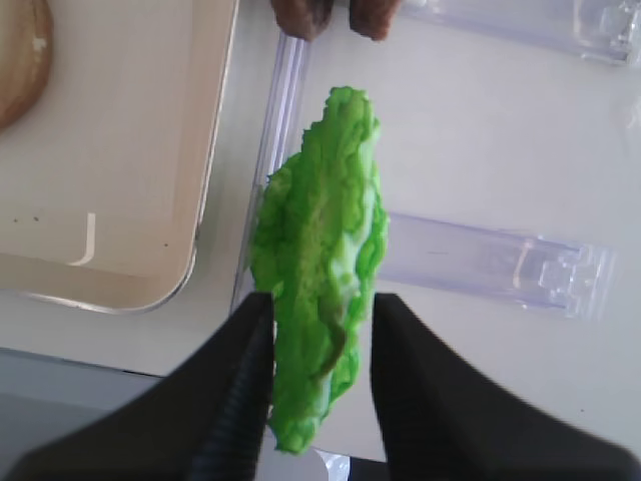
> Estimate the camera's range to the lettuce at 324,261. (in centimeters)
The depth is 12.1 centimeters.
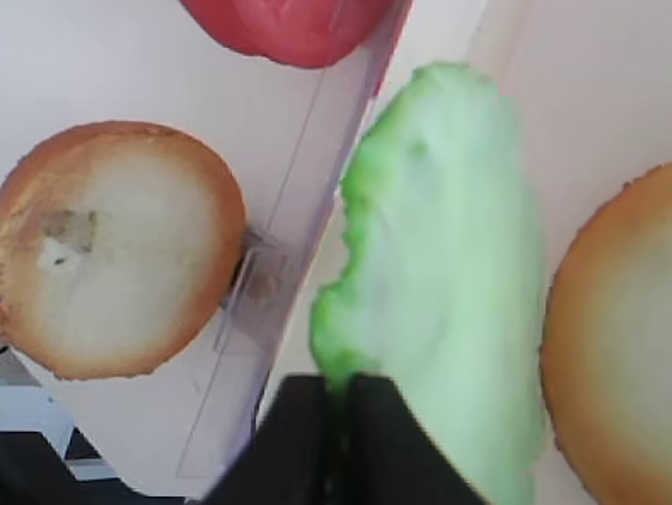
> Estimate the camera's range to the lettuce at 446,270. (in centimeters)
The depth is 15.6 centimeters.
